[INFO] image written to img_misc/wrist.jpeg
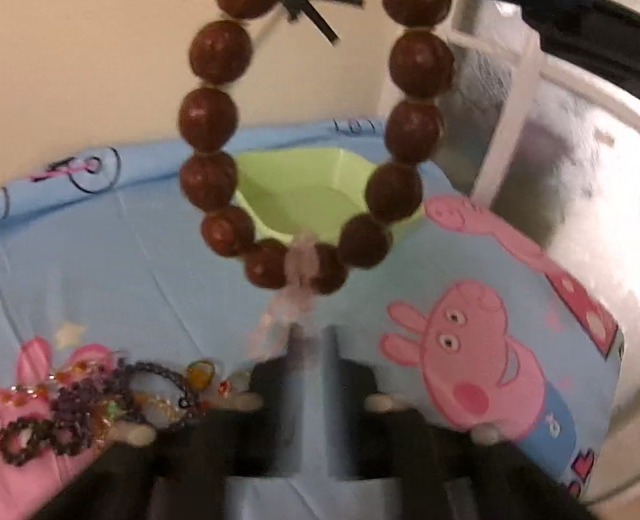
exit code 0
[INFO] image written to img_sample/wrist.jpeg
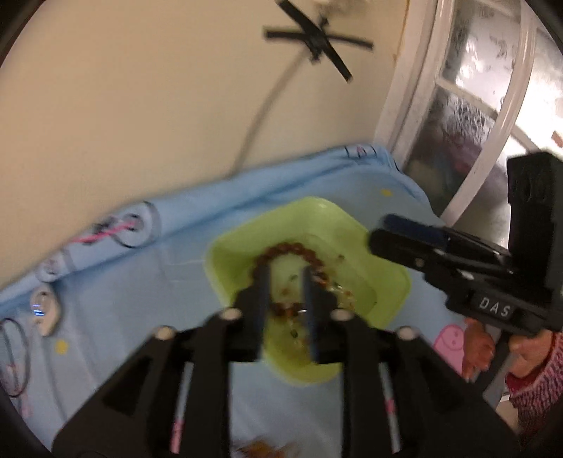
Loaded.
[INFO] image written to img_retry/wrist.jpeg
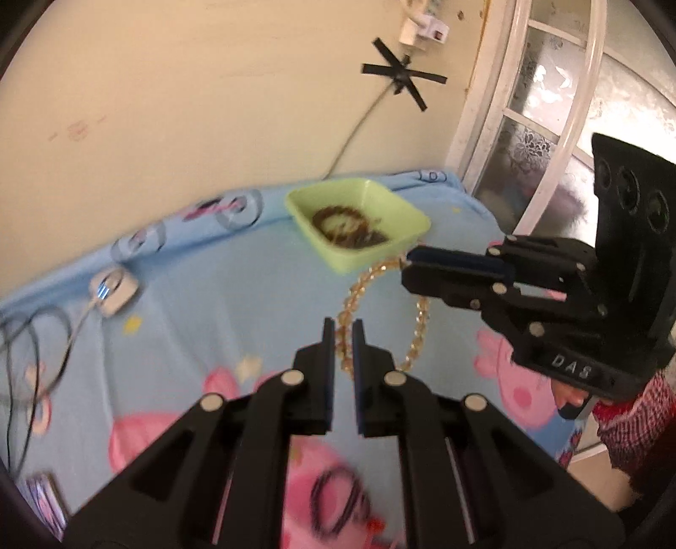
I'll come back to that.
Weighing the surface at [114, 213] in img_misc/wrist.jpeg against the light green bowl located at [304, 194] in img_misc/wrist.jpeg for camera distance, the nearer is the surface at [114, 213] in img_misc/wrist.jpeg.
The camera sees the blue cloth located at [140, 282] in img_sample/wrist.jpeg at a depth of 0.21m.
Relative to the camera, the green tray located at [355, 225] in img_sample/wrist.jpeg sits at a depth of 0.25m.
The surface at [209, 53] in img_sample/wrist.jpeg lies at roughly 0.17m from the camera.
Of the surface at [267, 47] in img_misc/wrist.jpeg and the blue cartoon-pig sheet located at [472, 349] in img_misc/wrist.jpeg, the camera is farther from the surface at [267, 47] in img_misc/wrist.jpeg.
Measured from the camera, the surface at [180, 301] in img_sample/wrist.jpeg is 0.21m away.
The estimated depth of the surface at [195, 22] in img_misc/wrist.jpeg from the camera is 0.34m.
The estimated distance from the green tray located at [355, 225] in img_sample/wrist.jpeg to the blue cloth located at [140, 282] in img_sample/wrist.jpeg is 0.27m.
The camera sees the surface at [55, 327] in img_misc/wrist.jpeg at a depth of 0.21m.
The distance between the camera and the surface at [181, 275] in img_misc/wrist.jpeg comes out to 0.29m.
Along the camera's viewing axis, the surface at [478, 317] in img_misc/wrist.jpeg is 0.32m out.
